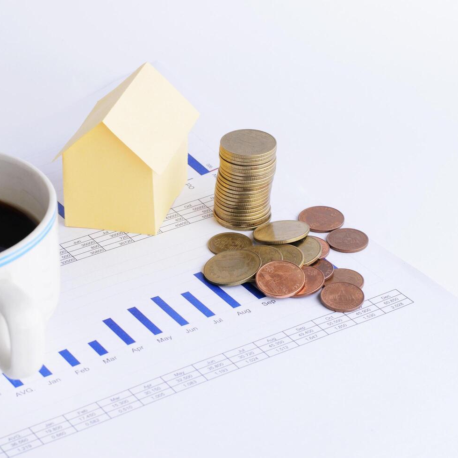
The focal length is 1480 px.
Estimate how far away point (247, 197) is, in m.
0.595
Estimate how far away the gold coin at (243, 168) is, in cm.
59.0
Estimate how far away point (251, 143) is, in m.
0.595
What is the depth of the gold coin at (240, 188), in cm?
59.5
